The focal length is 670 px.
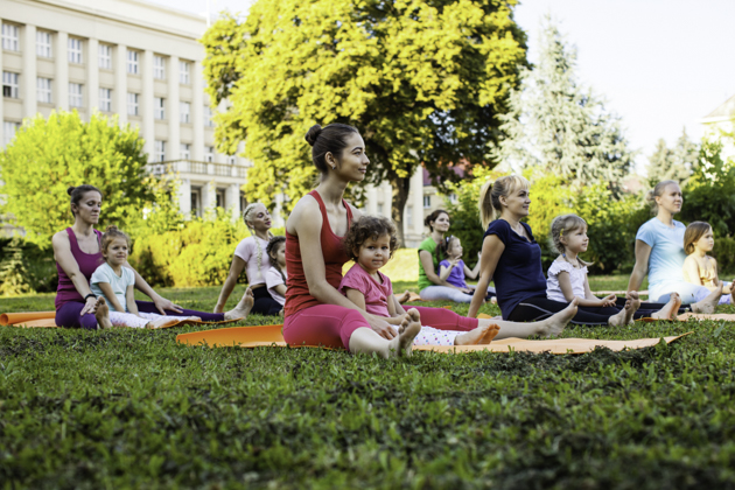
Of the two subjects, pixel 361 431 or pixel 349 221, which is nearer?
pixel 361 431

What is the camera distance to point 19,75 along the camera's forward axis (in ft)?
146

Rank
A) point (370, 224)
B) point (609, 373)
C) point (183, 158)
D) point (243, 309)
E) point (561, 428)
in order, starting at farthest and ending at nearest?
point (183, 158) > point (243, 309) > point (370, 224) > point (609, 373) > point (561, 428)

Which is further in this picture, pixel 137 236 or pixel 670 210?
pixel 137 236

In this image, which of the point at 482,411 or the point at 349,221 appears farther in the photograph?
the point at 349,221

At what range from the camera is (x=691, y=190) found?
66.1ft

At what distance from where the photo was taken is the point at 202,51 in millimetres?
53625

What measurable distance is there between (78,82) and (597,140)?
3539cm

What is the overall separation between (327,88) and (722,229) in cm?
1433

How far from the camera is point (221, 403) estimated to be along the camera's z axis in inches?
118

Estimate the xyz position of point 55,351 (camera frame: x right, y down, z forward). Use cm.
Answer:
(-233, 80, 501)

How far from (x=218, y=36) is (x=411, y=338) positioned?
2995 cm

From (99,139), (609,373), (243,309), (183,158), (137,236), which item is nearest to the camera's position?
(609,373)

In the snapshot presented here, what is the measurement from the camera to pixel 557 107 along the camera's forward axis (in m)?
33.8

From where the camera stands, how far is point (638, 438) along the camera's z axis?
2336mm

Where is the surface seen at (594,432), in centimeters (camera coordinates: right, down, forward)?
(81, 67, 238)

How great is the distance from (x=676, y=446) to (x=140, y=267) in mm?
21106

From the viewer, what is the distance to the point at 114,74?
49375 millimetres

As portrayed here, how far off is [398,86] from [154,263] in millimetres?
11086

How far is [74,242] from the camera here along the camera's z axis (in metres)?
7.36

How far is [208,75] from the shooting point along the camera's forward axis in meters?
31.7

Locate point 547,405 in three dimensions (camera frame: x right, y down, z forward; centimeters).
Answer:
(76, 67, 281)

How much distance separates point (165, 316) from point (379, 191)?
53996 mm
